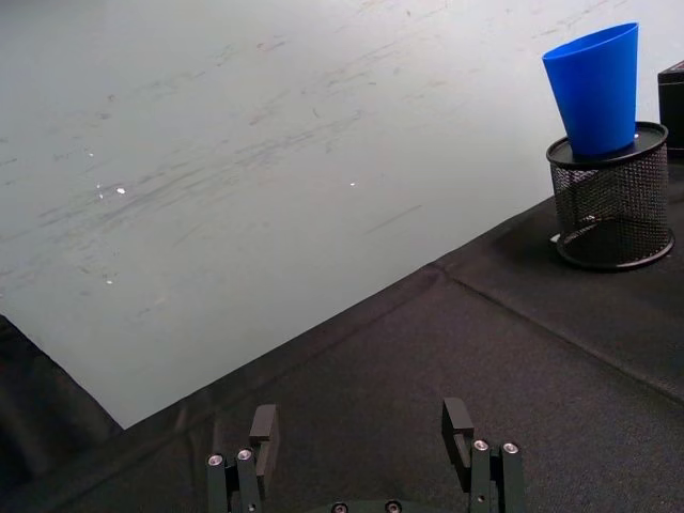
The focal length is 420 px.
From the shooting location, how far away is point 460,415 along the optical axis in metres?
0.16

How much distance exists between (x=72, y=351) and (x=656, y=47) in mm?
1169

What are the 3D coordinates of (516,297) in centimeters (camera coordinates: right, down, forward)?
(15.0, 4.1, 36.3)

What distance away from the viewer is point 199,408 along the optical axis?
393 millimetres

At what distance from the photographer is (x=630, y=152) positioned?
31.5 cm

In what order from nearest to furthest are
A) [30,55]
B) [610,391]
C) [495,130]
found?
[610,391]
[30,55]
[495,130]

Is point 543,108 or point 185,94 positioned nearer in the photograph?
point 185,94

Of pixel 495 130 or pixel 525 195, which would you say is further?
pixel 525 195

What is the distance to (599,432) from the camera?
0.774ft

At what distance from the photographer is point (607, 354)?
0.915 ft

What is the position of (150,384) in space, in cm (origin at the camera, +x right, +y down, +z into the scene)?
(-32.3, 22.4, 69.9)

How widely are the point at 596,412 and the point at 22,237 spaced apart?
69.1 cm

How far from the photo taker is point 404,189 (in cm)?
73.1

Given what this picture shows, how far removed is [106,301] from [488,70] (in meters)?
0.72

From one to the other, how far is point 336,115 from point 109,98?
1.042 ft

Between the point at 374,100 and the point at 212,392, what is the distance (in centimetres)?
49.0

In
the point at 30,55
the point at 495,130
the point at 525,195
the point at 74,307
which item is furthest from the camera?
the point at 525,195

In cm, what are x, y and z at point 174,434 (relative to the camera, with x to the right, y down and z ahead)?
(-15.1, 16.5, 37.4)

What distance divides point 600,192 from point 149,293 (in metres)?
0.61

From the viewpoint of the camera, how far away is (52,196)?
57.5 cm

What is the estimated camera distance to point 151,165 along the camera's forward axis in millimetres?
600

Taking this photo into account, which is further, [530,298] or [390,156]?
[390,156]

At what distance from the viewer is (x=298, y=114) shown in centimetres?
64.0
